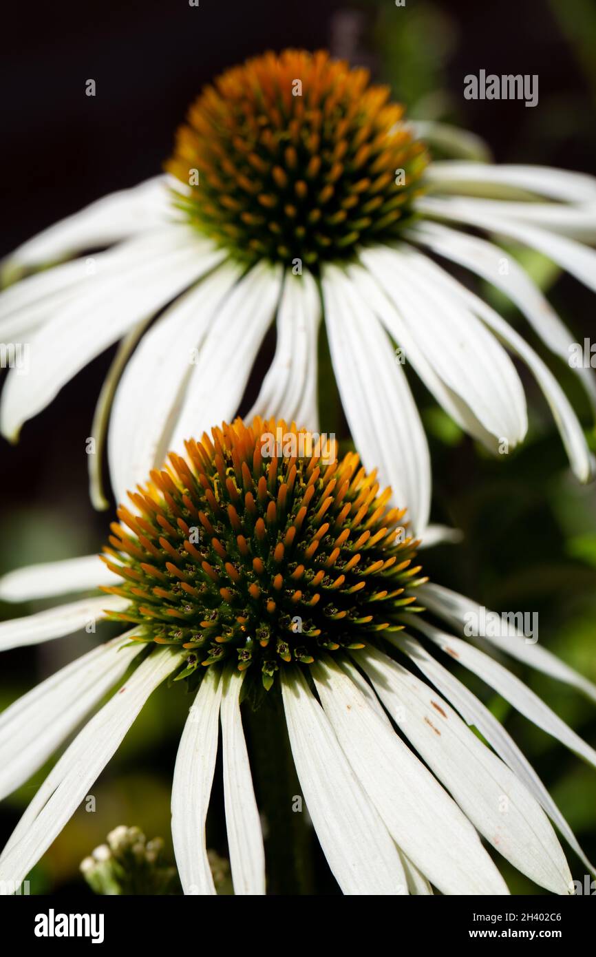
The real width of the orange spiky floret at <262, 552> is roughly 1.3 inches.
From the lens, the green stem at <280, 802> is about 6.3 inches away.
Between the orange spiky floret at <262, 552> and the elongated white petal at <376, 397>, the distance is 1.2 inches.
